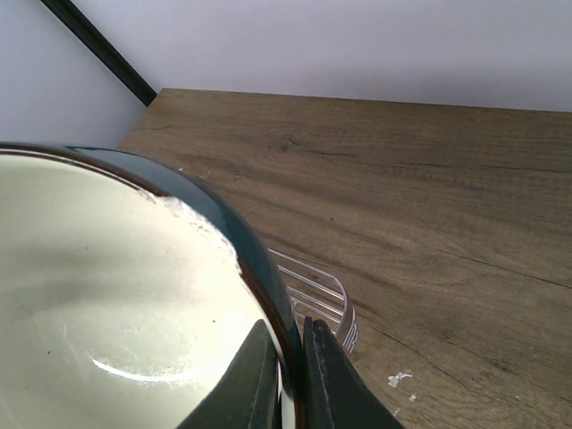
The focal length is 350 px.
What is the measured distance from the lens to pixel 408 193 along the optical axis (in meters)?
0.35

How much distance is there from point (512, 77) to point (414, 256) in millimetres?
193

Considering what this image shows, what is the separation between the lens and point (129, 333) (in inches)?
4.64

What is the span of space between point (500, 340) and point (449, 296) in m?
0.05

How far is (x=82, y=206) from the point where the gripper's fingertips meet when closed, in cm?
7.0

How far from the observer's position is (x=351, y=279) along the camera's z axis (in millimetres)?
334

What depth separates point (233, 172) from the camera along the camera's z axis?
48.3 centimetres

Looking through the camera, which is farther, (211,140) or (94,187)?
(211,140)

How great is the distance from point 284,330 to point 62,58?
0.74 meters

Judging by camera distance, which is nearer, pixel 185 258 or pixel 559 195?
pixel 185 258

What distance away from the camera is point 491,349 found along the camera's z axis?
0.26 meters

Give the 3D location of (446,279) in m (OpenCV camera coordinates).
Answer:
(0.139, 0.055, 0.297)

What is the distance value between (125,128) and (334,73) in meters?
0.51

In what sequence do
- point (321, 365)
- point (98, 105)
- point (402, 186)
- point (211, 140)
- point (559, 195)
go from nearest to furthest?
point (321, 365) → point (559, 195) → point (402, 186) → point (211, 140) → point (98, 105)

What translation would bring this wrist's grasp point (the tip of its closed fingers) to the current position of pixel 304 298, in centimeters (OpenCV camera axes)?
(1.8, 4.8, 24.9)

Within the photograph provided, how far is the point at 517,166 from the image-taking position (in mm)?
318

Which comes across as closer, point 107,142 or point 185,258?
point 185,258

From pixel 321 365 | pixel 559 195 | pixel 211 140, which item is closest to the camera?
pixel 321 365

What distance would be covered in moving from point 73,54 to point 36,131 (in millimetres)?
156

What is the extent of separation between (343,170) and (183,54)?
352 mm

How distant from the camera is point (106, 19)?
23.00 inches

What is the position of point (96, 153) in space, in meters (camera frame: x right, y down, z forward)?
(-0.041, -0.013, 0.076)

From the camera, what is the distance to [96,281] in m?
0.12

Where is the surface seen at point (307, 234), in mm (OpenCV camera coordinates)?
(25, 22, 381)

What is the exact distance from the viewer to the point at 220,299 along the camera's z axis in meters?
0.10

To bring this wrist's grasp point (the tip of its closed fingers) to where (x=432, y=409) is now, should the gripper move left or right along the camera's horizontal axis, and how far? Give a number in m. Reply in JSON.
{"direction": "right", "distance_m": 0.108}

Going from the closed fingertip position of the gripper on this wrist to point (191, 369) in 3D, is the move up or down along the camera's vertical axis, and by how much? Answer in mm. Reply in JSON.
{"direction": "down", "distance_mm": 18}
